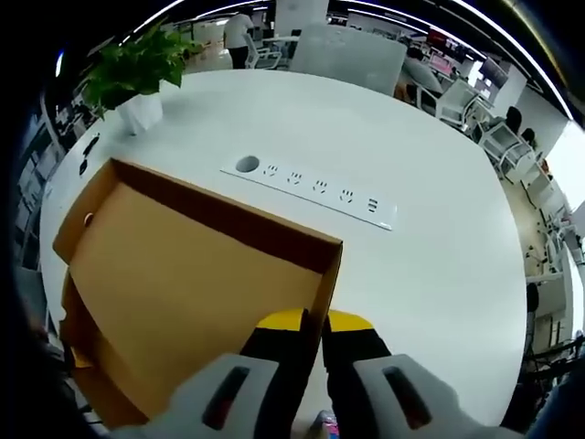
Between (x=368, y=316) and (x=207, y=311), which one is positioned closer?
(x=207, y=311)

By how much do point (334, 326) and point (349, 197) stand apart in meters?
0.22

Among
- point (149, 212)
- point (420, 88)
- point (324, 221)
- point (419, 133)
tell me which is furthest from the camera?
point (420, 88)

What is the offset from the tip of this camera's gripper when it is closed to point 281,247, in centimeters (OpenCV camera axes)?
(-3.0, -3.8, 0.6)

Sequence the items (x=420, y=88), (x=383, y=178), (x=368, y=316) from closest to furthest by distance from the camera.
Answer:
(x=368, y=316) < (x=383, y=178) < (x=420, y=88)

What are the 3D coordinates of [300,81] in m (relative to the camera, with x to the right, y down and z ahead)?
(-0.027, -0.497, 0.545)

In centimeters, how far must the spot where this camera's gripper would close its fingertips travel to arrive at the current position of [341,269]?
10.3

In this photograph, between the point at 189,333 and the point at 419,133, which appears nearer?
the point at 189,333

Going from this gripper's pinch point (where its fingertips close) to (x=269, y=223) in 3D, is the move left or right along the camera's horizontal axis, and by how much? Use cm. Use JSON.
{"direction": "left", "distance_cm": 3.6}

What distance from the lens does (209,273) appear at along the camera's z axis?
129 millimetres

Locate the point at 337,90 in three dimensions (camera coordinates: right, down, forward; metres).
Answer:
(0.100, -0.445, 0.528)

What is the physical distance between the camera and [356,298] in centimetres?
20.9

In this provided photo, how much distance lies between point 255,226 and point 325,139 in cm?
29.3

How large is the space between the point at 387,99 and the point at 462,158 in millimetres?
336

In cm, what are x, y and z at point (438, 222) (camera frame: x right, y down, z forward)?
(22.6, -0.1, 27.9)

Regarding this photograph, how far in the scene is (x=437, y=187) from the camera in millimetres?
327

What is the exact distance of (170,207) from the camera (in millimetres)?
148

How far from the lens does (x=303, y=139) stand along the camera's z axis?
350 mm

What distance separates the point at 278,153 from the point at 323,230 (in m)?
0.17

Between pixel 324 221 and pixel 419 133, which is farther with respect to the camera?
pixel 419 133

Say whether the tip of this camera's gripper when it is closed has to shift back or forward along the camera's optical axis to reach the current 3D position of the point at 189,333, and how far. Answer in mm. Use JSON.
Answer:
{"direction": "back", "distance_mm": 20}

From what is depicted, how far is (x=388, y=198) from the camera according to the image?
0.29m

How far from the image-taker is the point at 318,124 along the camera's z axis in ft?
1.26

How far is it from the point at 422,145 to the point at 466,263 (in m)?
0.31

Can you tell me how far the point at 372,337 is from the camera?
2.90 inches

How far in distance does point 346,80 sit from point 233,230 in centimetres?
80.1

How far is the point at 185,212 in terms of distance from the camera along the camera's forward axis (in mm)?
145
